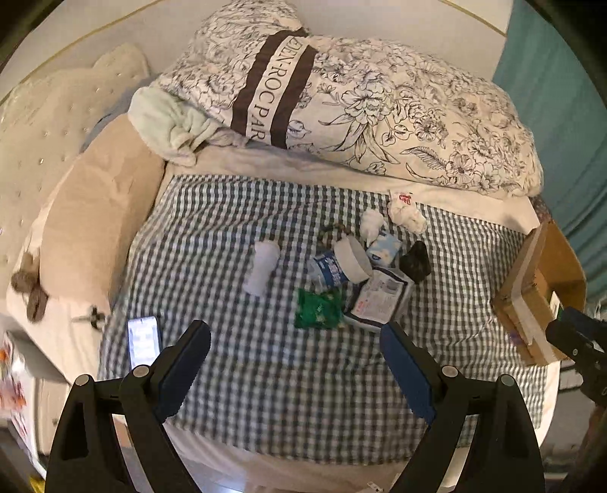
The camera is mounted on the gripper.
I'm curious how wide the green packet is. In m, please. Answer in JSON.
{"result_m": 0.067}
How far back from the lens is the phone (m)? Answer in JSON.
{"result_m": 0.317}
